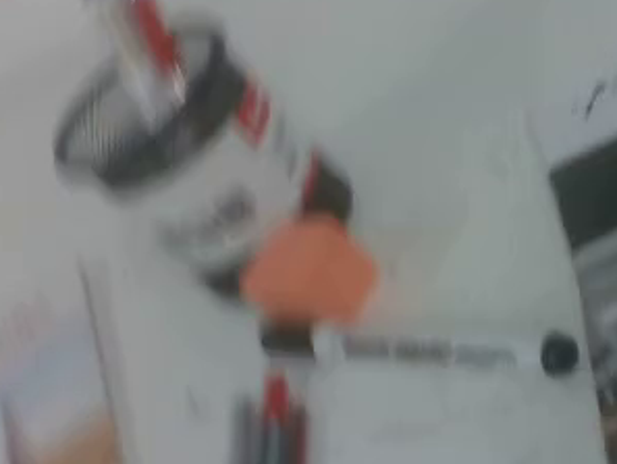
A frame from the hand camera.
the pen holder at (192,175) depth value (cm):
52
